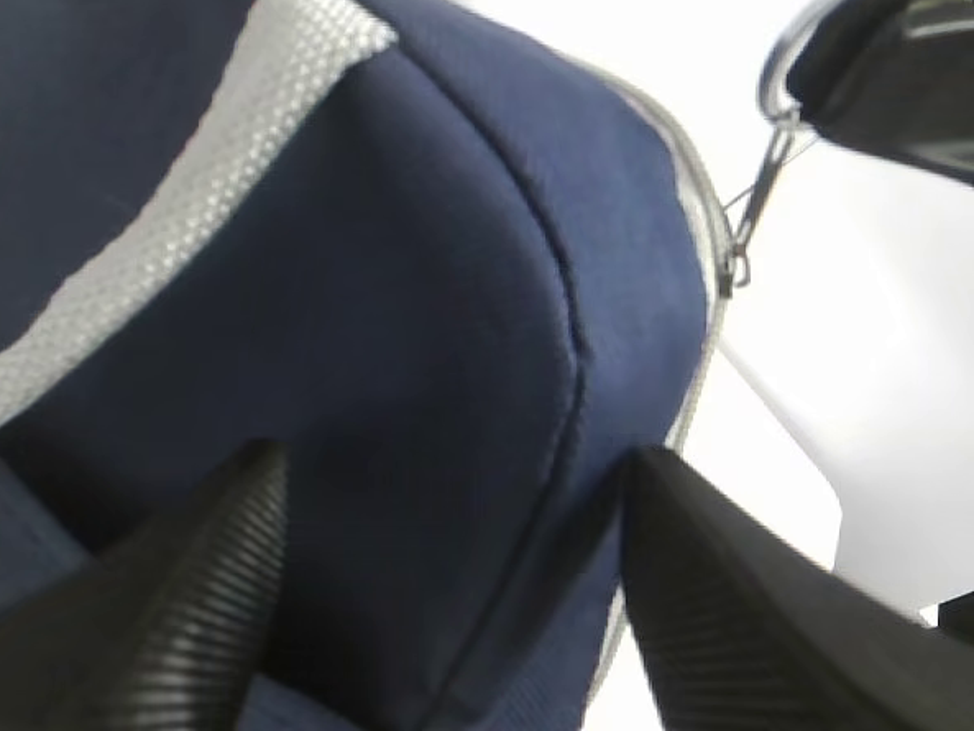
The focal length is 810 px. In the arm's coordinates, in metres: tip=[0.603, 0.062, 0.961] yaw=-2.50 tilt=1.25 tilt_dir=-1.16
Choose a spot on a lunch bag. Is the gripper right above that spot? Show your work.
Lunch bag: at (418, 270)
Spot straight below the gripper: (463, 522)
Offset right in the image: about -0.024 m
Offset up in the image: about 0.018 m
Image right, in the arm's axes = (cos(yaw), sin(yaw)) = (cos(-2.50), sin(-2.50)) = (-0.801, -0.598)
Image up, in the arm's axes = (-sin(yaw), cos(yaw)) = (0.598, -0.801)
Move = offset right * image right + offset up * image up = -0.024 * (-0.801, -0.598) + 0.018 * (0.598, -0.801) = (0.030, 0.000) m
Goal = tip + move = (0.603, 0.062) + (0.030, 0.000) = (0.633, 0.062) m
Distance to move = sqrt(0.030^2 + 0.000^2) = 0.030 m
Lined up (within 0.02 m)? 0.030 >= 0.02, so no
